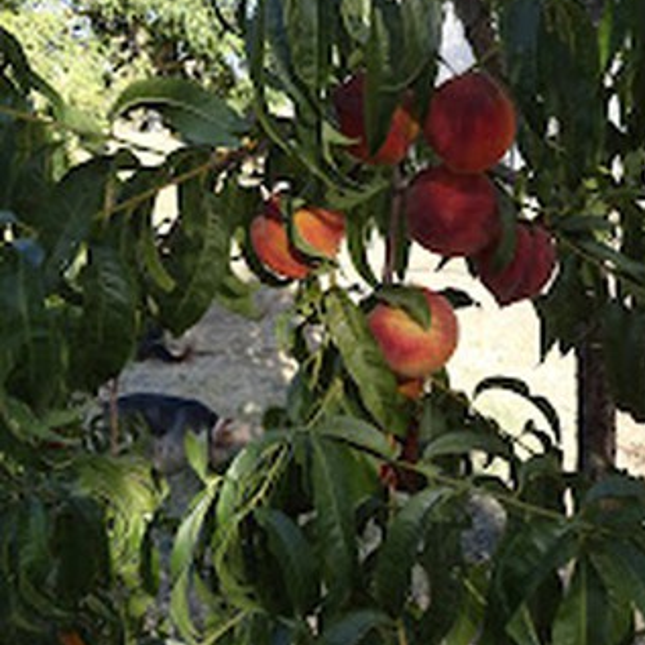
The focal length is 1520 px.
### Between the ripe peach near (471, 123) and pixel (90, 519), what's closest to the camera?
the ripe peach near (471, 123)

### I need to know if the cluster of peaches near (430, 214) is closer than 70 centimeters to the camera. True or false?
false

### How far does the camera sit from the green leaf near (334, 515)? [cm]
108.3 centimeters

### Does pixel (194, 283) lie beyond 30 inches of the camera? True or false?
true

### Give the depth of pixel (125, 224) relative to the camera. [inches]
44.5 inches

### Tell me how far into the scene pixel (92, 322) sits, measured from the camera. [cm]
108.2 centimeters

